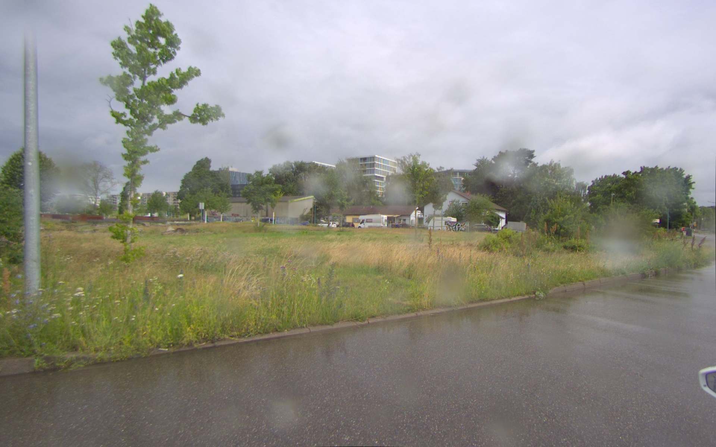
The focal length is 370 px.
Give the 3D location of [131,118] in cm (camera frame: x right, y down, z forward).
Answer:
(-460, -208, 738)

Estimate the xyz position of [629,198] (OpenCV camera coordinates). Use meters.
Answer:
(39.35, -3.88, 53.79)

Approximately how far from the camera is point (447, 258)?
411 inches

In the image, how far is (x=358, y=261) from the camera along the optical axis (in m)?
10.7

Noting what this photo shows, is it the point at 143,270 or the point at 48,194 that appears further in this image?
the point at 48,194

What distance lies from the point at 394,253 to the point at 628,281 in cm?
835

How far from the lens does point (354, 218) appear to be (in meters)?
78.6

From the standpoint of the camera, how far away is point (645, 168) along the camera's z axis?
176ft

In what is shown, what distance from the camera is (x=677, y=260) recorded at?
1531cm

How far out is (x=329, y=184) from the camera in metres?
46.0

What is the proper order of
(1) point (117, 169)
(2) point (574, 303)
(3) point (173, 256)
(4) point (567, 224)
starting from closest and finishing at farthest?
(1) point (117, 169), (3) point (173, 256), (2) point (574, 303), (4) point (567, 224)

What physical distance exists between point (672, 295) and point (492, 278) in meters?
11.3

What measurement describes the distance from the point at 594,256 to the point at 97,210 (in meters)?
84.5

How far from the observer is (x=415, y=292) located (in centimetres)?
710

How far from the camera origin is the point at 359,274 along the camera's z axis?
895cm

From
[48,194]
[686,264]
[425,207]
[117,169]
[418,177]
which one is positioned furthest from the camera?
[425,207]

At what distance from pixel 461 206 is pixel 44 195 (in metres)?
58.8

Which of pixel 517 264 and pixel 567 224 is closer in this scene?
pixel 517 264

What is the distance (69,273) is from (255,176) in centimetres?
2829

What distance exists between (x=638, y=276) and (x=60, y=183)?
160ft

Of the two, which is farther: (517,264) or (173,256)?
(517,264)

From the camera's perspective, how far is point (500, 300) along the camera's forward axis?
26.0 feet

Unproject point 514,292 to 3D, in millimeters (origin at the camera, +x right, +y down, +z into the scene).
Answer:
(3403, 1410, 8137)
